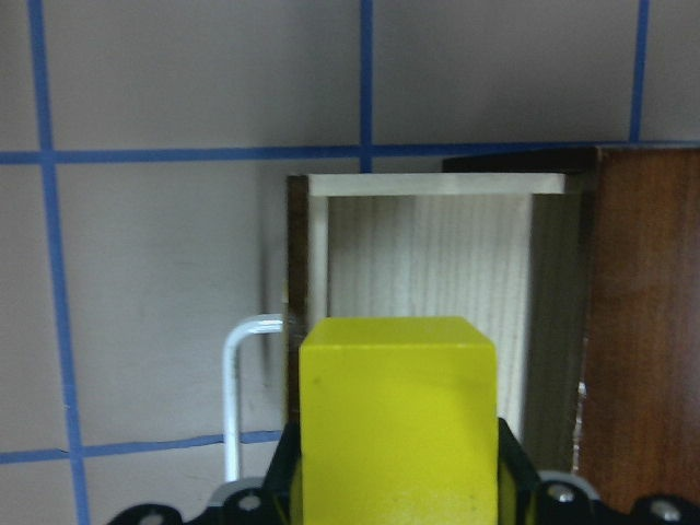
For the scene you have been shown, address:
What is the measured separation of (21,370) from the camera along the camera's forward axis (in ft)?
1.31

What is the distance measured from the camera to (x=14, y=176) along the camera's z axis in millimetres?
375

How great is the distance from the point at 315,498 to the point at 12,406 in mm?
377

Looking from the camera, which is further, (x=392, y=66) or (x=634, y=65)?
(x=634, y=65)

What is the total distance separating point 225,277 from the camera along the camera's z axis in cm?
41.2

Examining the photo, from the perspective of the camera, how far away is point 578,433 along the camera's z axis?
0.788ft

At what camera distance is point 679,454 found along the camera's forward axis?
25.2cm

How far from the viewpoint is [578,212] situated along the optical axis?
24.0 centimetres

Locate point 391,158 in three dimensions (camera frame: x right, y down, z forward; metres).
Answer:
(0.031, -0.088, 0.418)

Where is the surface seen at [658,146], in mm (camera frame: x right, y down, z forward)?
(275, -107, 455)

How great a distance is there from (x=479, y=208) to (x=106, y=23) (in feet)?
0.98

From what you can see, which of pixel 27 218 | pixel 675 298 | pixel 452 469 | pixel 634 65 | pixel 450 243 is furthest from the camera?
pixel 634 65

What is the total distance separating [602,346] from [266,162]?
27.6 cm

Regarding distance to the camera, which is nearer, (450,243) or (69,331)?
(450,243)

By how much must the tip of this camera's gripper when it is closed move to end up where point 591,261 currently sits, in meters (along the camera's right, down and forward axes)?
(0.094, -0.059, 0.067)

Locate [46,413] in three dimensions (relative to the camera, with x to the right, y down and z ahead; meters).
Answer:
(-0.247, 0.120, 0.407)

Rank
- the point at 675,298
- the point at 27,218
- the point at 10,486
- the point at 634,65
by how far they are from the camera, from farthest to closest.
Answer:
the point at 634,65, the point at 10,486, the point at 27,218, the point at 675,298

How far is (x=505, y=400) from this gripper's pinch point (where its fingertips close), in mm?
188

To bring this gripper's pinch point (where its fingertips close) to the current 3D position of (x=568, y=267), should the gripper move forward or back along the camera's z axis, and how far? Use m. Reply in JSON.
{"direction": "forward", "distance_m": 0.086}

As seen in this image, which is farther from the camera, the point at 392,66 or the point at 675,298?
the point at 392,66

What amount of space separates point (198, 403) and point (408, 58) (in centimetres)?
33.2

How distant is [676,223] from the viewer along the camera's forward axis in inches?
9.07

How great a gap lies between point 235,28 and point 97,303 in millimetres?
238

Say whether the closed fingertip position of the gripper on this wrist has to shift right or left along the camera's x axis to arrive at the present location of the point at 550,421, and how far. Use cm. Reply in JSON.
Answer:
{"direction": "right", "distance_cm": 9.0}

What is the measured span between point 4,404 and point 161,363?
12.4 cm

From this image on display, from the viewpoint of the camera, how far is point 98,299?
39.9cm

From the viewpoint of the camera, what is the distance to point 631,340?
0.24 m
